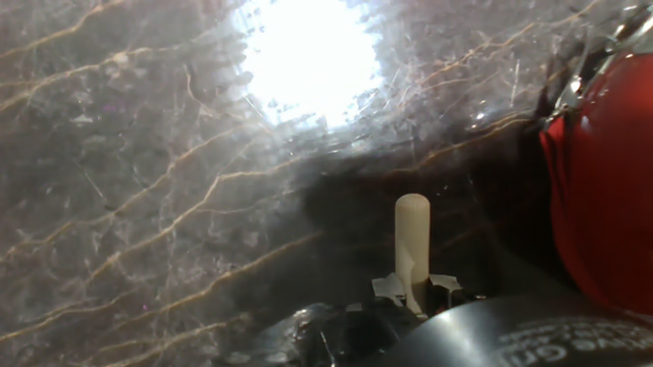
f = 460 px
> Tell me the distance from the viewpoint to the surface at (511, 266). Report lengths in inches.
About 9.9 inches from the camera.
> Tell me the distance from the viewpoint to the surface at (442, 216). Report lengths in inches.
About 9.7 inches from the camera.
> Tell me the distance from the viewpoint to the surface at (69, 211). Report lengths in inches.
About 9.4 inches from the camera.
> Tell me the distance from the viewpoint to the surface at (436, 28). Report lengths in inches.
About 9.2 inches from the camera.
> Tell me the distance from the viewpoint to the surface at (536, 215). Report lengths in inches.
About 9.8 inches from the camera.
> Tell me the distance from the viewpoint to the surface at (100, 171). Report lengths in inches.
About 9.3 inches from the camera.
